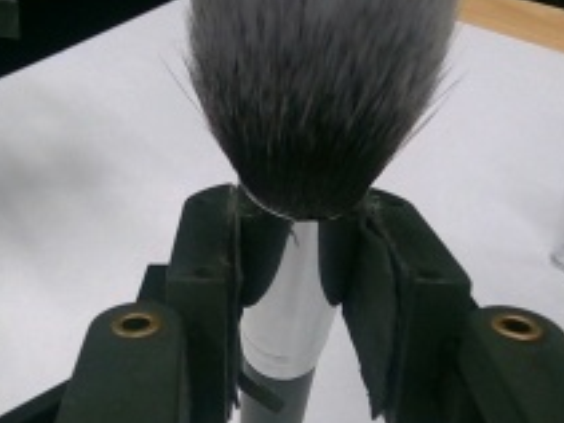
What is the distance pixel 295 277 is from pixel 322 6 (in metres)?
0.046

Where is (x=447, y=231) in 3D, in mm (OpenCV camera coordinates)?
(87, 11, 312)

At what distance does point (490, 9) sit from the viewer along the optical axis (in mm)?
533

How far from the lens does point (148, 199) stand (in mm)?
364

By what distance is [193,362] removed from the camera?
0.078 meters

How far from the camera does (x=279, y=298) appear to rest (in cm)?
10.0

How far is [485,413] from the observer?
0.067 m

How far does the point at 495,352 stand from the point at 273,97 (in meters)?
0.039

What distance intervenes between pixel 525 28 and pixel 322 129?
1.624 feet

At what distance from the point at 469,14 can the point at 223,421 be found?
0.527 metres

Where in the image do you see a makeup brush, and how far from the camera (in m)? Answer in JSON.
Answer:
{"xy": [316, 76], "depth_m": 0.067}

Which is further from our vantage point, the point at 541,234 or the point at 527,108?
the point at 527,108

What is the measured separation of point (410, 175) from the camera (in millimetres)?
349

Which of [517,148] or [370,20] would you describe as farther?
[517,148]

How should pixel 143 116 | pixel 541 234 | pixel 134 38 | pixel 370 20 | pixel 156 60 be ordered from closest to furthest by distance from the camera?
pixel 370 20 → pixel 541 234 → pixel 143 116 → pixel 156 60 → pixel 134 38

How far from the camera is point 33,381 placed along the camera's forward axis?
0.272 metres

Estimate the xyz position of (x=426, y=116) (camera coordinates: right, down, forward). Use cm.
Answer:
(9.4, -6.2, 38.8)

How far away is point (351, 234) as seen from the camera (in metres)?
0.097
